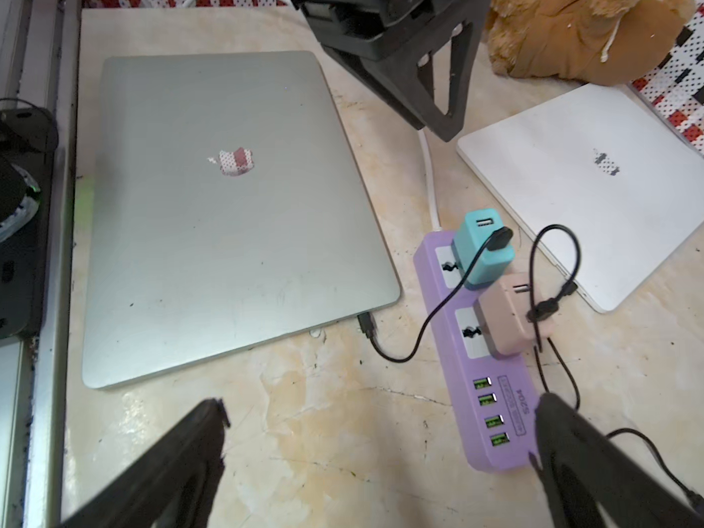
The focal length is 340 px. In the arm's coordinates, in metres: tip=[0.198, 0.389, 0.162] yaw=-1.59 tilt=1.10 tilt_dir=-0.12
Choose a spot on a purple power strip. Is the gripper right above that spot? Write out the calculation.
Purple power strip: at (469, 366)
Spot straight below the gripper: (330, 465)
Error right in the picture ≈ 0.088 m
Error up in the picture ≈ 0.054 m
Picture right, in the arm's axes = (cos(yaw), sin(yaw)) = (cos(-1.59), sin(-1.59)) = (-0.019, -1.000)
Picture up, in the arm's axes = (-sin(yaw), cos(yaw)) = (1.000, -0.019)
Move = error right × picture right + error up × picture up = 0.088 × (-0.019, -1.000) + 0.054 × (1.000, -0.019) = (0.052, -0.089) m
Target = tip + move = (0.198, 0.389) + (0.052, -0.089) = (0.250, 0.300) m
Distance to move = √(0.052² + (-0.089)²) = 0.103 m
Lined up (within 0.02 m)? 0.103 ≥ 0.02, so no
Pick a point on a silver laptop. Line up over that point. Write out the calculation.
Silver laptop: at (238, 251)
Spot straight below the gripper: (330, 465)
Error right in the picture ≈ -0.084 m
Error up in the picture ≈ 0.129 m
Picture right, in the arm's axes = (cos(yaw), sin(yaw)) = (cos(-1.59), sin(-1.59)) = (-0.019, -1.000)
Picture up, in the arm's axes = (-sin(yaw), cos(yaw)) = (1.000, -0.019)
Move = error right × picture right + error up × picture up = -0.084 × (-0.019, -1.000) + 0.129 × (1.000, -0.019) = (0.131, 0.082) m
Target = tip + move = (0.198, 0.389) + (0.131, 0.082) = (0.329, 0.471) m
Distance to move = √(0.131² + 0.082²) = 0.155 m
Lined up before the move (within 0.02 m)? 0.155 ≥ 0.02, so no
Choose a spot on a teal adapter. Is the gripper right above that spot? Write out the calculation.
Teal adapter: at (483, 220)
Spot straight below the gripper: (330, 465)
Error right in the picture ≈ 0.089 m
Error up in the picture ≈ 0.134 m
Picture right, in the arm's axes = (cos(yaw), sin(yaw)) = (cos(-1.59), sin(-1.59)) = (-0.019, -1.000)
Picture up, in the arm's axes = (-sin(yaw), cos(yaw)) = (1.000, -0.019)
Move = error right × picture right + error up × picture up = 0.089 × (-0.019, -1.000) + 0.134 × (1.000, -0.019) = (0.132, -0.092) m
Target = tip + move = (0.198, 0.389) + (0.132, -0.092) = (0.330, 0.297) m
Distance to move = √(0.132² + (-0.092)²) = 0.161 m
Lined up (within 0.02 m)? 0.161 ≥ 0.02, so no
